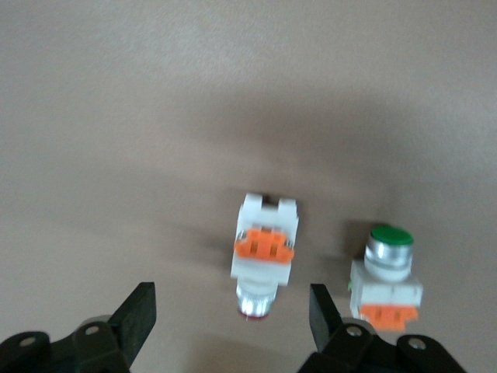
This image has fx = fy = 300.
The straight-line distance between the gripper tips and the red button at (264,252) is 3.7 cm.
